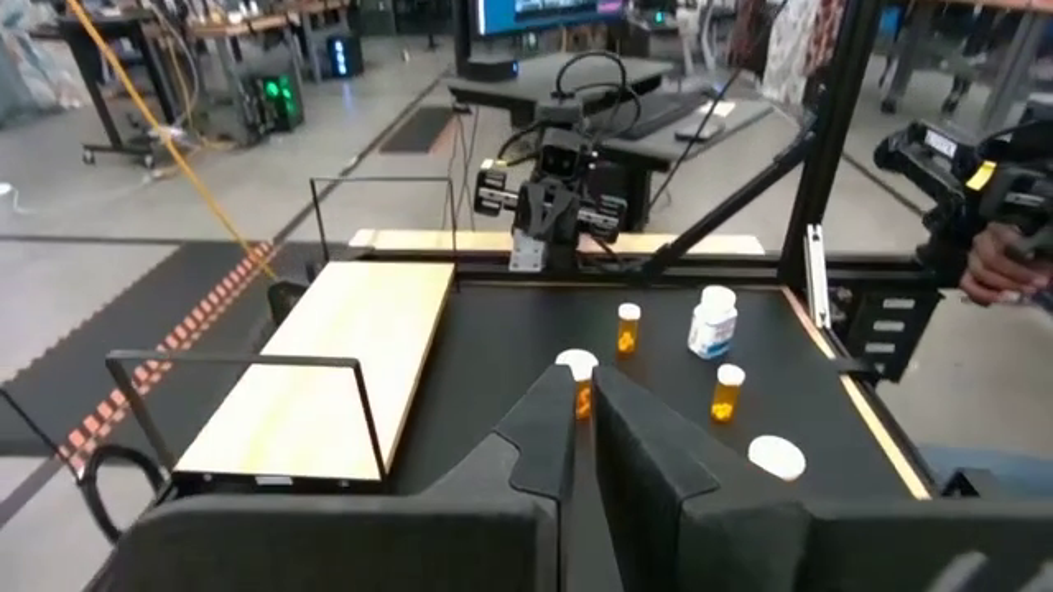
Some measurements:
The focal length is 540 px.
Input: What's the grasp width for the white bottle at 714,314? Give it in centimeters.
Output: 5.0 cm
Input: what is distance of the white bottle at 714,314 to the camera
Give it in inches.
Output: 25.7 in
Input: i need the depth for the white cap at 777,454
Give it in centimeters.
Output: 46.8 cm
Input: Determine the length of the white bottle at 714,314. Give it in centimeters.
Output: 9.4 cm
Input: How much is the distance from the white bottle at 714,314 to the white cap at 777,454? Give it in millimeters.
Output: 220 mm
